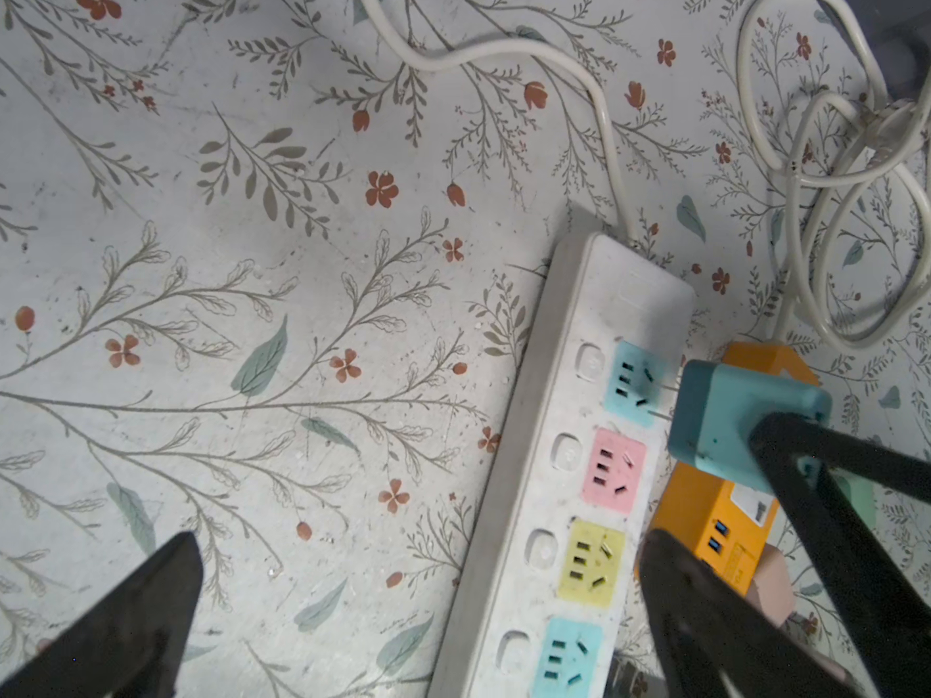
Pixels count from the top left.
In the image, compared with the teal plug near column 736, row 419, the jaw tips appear lower.
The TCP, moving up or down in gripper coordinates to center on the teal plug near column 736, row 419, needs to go 2.9 centimeters down.
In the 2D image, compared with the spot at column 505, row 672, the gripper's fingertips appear higher.
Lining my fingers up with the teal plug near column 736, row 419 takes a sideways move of 12.5 centimeters right.
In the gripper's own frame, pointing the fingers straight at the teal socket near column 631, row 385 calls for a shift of 10.8 centimeters right and 4.8 centimeters down.
